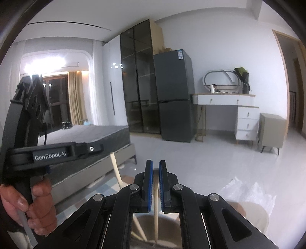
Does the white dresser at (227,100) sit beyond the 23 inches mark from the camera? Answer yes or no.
Yes
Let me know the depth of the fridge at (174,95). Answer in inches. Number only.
63.1
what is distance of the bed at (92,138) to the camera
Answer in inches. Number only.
36.7
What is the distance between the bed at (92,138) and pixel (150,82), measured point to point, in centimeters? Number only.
134.1
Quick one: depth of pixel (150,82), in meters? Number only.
1.826
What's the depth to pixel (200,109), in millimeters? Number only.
1926
